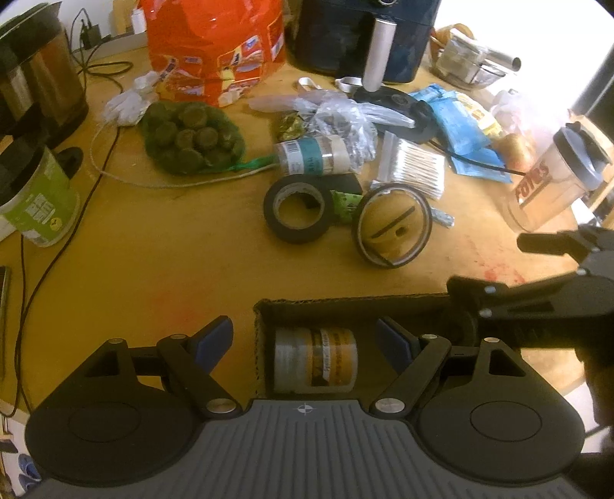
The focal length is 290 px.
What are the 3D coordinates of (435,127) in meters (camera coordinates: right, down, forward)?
(0.211, -0.207, 0.391)

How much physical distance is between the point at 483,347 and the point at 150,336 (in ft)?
0.871

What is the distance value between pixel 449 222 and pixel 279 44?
0.363 metres

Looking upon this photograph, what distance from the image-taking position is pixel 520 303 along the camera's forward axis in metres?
0.120

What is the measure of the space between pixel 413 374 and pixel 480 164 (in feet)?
1.371

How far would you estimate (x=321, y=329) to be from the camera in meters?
0.208

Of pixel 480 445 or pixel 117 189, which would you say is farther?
pixel 117 189

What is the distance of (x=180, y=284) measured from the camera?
0.864 feet

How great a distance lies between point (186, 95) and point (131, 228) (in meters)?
0.208

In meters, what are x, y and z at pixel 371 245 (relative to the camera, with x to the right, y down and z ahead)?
(0.066, -0.011, 0.277)

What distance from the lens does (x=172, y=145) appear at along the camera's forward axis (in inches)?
11.53

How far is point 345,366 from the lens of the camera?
194mm

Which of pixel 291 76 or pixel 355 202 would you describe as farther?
pixel 291 76

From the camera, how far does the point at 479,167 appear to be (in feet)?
1.235

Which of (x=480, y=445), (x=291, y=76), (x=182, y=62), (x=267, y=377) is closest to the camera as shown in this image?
(x=480, y=445)

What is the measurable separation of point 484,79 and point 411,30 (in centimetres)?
25.9

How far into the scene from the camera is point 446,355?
84 mm

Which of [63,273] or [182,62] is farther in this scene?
[182,62]

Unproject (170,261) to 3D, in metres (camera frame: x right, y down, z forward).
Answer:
(-0.137, 0.005, 0.271)

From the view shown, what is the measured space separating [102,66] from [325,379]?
76.8 cm

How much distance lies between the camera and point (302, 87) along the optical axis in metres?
0.401

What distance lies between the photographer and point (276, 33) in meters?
0.323

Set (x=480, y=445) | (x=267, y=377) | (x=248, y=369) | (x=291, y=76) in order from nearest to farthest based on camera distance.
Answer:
(x=480, y=445) < (x=267, y=377) < (x=248, y=369) < (x=291, y=76)
